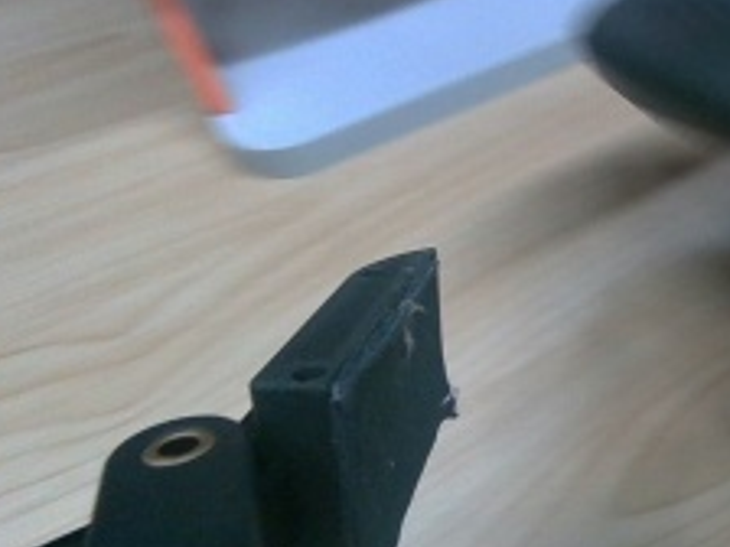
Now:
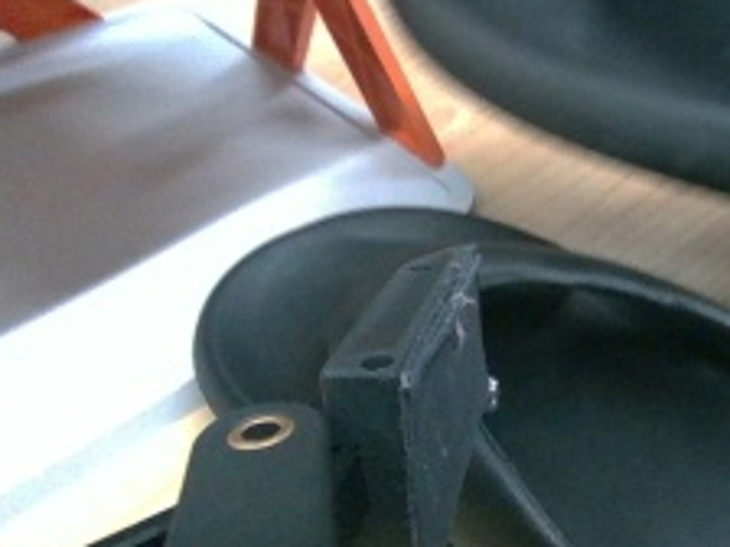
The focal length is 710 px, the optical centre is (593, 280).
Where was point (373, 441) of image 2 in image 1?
on the gripper
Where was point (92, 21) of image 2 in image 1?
out of view
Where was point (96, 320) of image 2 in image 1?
[474, 2]
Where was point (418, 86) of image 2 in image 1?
out of view
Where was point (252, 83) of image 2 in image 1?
out of view
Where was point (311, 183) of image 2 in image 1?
out of view
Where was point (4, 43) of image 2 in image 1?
out of view
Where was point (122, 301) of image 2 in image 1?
out of view
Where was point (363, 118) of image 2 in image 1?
out of view
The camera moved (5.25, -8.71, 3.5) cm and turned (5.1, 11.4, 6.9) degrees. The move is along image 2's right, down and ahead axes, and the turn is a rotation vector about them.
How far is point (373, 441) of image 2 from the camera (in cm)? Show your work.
In image 1: it moves with the camera, so can't triangulate
Depth ≈ 7.1 cm
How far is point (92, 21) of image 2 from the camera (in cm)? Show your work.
In image 1: out of view, so can't triangulate
Depth ≈ 36.5 cm
